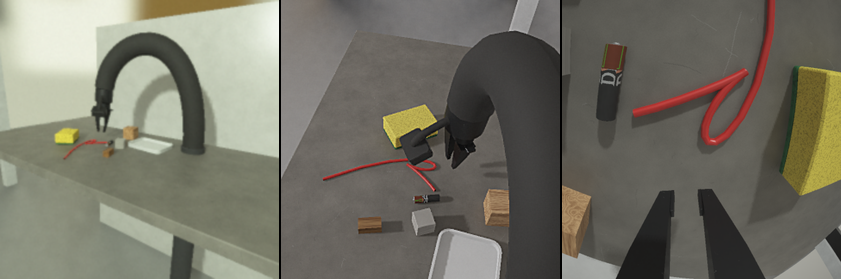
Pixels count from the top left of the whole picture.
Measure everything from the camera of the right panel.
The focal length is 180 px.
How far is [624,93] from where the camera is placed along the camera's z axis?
110 millimetres

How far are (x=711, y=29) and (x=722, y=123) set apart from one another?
0.228 ft

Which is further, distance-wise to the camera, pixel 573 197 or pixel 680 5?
pixel 573 197

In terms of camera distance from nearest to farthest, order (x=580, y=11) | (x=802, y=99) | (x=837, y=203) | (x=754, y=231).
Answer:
(x=580, y=11), (x=802, y=99), (x=754, y=231), (x=837, y=203)

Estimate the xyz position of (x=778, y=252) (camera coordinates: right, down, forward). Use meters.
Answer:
(0.165, 0.228, 0.284)

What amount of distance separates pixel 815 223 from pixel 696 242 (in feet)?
0.785

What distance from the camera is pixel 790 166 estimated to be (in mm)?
150

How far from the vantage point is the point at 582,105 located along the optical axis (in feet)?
0.347

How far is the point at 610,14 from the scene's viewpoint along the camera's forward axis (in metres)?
0.084

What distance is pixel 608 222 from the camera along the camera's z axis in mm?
160

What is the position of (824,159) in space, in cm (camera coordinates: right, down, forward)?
(10.4, 1.6, 12.3)

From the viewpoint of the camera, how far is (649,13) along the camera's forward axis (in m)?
0.090

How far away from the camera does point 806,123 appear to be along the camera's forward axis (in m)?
0.123

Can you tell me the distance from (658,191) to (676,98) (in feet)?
0.282

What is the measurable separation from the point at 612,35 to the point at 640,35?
0.020 metres

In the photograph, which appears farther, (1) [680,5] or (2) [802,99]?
(2) [802,99]

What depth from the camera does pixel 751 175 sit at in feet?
0.542
